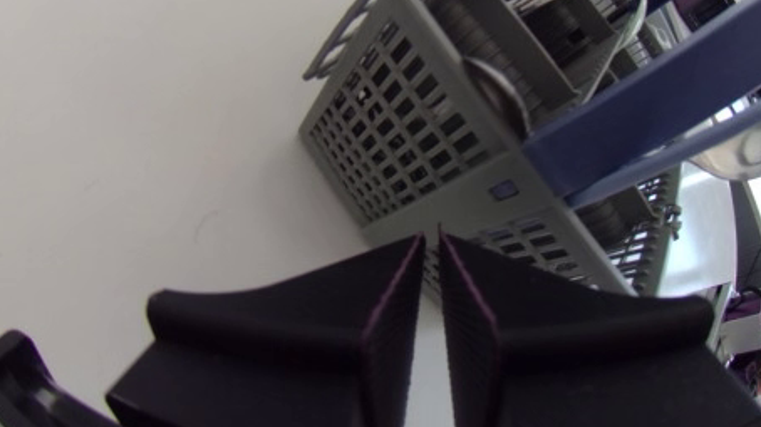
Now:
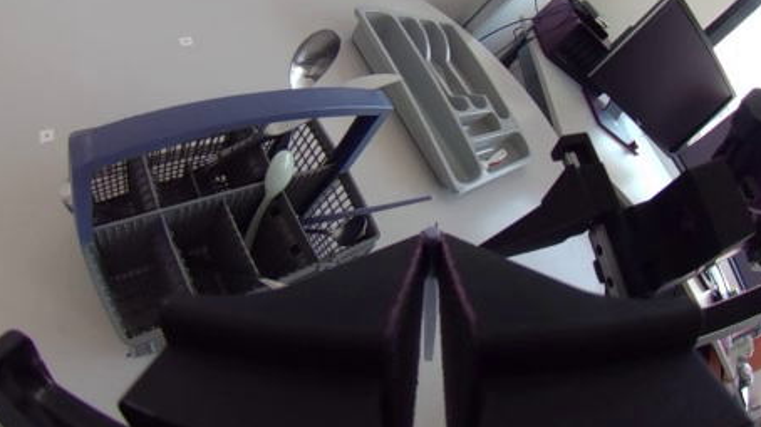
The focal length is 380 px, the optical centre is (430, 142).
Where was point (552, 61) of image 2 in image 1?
[684, 20]
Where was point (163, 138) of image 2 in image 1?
moved
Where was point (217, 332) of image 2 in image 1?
on the gripper
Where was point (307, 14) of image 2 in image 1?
out of view
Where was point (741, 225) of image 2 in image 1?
moved
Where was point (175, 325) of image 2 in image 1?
on the gripper
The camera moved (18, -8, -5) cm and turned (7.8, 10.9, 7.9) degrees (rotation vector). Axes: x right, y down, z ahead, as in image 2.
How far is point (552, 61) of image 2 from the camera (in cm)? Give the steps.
Same point in image 1: (684, 20)
Lens distortion: too large to triangulate
Depth ≈ 138.7 cm
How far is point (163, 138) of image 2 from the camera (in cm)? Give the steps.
Same point in image 1: it moved, so can't triangulate
Depth ≈ 13.8 cm
